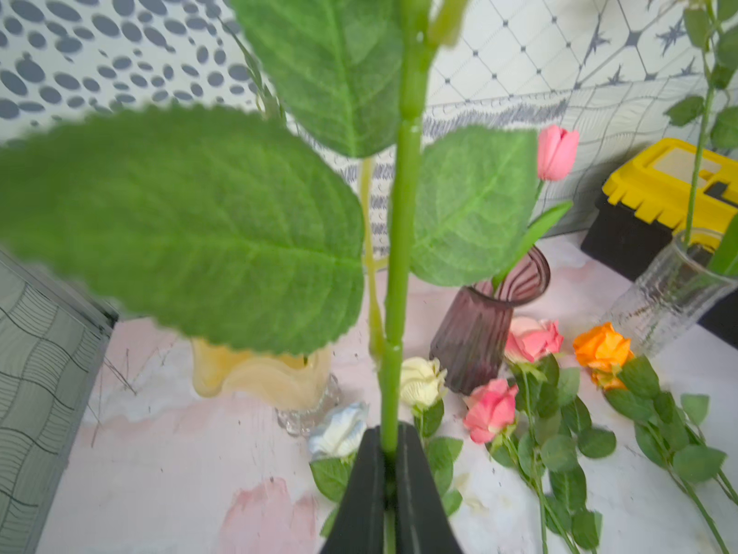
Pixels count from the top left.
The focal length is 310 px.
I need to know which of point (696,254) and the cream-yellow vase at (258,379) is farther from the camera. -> Point (696,254).
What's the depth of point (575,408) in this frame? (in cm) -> ~41.5 centimeters.
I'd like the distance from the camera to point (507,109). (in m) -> ~0.448 meters.
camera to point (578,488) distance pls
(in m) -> ~0.350 meters.
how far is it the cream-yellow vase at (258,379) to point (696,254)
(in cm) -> ~52.0 centimeters.
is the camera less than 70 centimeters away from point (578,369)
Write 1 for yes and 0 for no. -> 1
